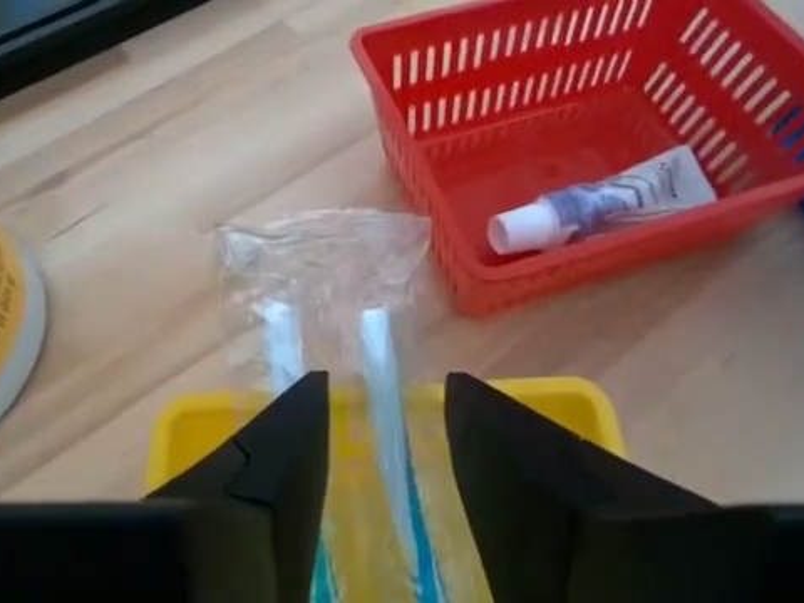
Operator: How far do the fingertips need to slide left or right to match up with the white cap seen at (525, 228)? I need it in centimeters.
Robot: That's 5.5 centimeters right.
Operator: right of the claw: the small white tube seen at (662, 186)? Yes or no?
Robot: Yes.
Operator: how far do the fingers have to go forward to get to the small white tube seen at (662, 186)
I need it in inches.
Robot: About 4.6 inches.
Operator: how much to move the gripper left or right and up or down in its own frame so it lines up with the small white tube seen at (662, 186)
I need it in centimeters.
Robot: You'd move 11.4 centimeters right and 2.8 centimeters up.
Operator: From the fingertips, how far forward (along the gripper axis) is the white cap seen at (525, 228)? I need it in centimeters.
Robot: Still 9.4 centimeters.
